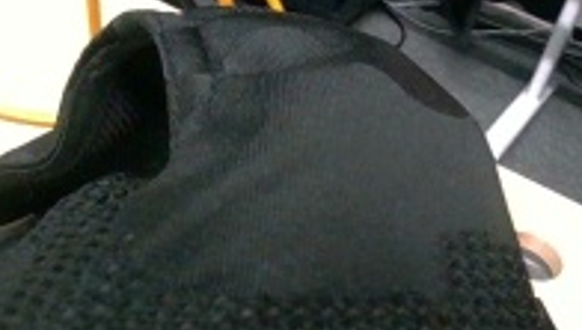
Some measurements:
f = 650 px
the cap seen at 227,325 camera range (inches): 2.6
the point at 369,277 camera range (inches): 2.8
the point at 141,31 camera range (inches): 4.1
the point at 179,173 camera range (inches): 3.3
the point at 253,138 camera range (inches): 3.5
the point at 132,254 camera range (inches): 3.0
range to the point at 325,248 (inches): 2.9
